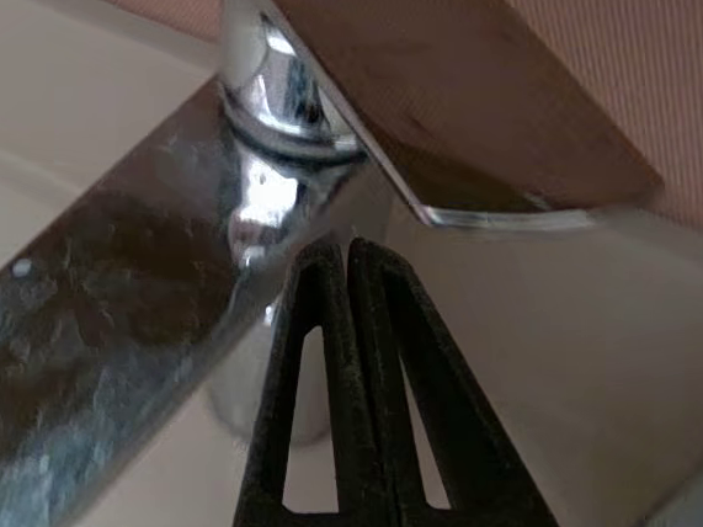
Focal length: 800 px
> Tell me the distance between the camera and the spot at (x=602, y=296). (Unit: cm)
Approximately 24.7cm
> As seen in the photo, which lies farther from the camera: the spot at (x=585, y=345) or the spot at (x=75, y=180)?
The spot at (x=75, y=180)
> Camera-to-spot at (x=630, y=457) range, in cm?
Approximately 23.6cm
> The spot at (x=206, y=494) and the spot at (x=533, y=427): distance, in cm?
Approximately 10.1cm
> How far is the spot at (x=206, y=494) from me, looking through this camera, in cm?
Approximately 21.5cm
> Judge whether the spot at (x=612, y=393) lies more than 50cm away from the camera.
Nope
